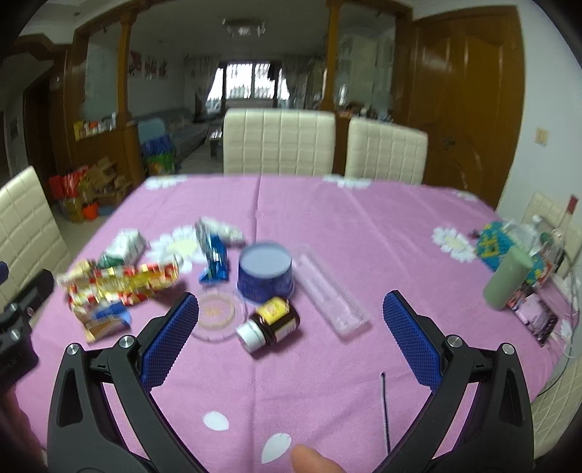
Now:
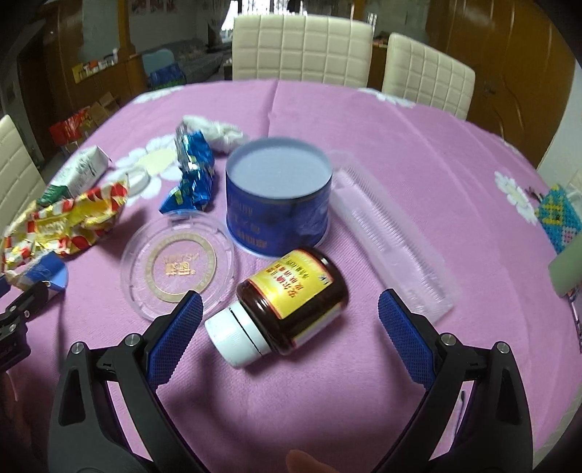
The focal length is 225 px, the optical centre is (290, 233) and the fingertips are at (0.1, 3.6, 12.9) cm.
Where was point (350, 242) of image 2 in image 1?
[305, 297]
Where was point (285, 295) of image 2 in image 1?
[270, 315]
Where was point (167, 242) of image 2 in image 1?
[204, 300]
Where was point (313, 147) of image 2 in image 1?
[283, 247]
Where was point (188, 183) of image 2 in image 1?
[213, 266]
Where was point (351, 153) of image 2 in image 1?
[309, 244]
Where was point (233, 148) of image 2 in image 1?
[237, 244]
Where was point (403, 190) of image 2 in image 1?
[343, 262]
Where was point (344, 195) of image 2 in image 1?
[302, 271]
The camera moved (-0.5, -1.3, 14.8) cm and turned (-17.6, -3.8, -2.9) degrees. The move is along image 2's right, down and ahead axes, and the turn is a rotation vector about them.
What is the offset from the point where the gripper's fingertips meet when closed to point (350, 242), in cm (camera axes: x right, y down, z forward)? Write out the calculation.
Match in image 1: (305, 297)
Lens distortion: small
Without the rotation = (305, 297) rotated by (17.6, 3.8, 2.9) degrees = (318, 227)
Parallax in x = 318 - 350 = -32 px
Pixels from centre = 318 - 290 = 28 px
Depth = (focal length * move right - pixels from centre * move ahead) / parallax = (225 * (-0.5) - 28 * 14.8) / (-32) = (-112.5 - 414.4) / (-32) = -526.9 / (-32) = 16.5 cm
Right of the camera = (x - centre x) * depth / focal length = (350 - 290) * 16.5 / 225 = 4.4 cm
Down from the camera = (y - centre y) * depth / focal length = (242 - 233) * 16.5 / 225 = 0.7 cm
From the fingertips = (right, down, depth) - fingertips = (4.4, 0.7, 16.5) - (0.1, 3.6, 12.9) = (4.3, -2.9, 3.6) cm
Would closing now pinch that exact spot? no
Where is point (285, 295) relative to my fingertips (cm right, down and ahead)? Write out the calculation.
Match in image 1: (270, 315)
Lens distortion: too large to triangulate
Depth by eye ~ 9.4 cm
Right of the camera = (x - centre x) * depth / focal length = (285 - 290) * 9.4 / 225 = -0.2 cm
Down from the camera = (y - centre y) * depth / focal length = (295 - 233) * 9.4 / 225 = 2.6 cm
From the fingertips = (right, down, depth) - fingertips = (-0.2, 2.6, 9.4) - (0.1, 3.6, 12.9) = (-0.3, -1.0, -3.5) cm
Would closing now pinch that exact spot? no
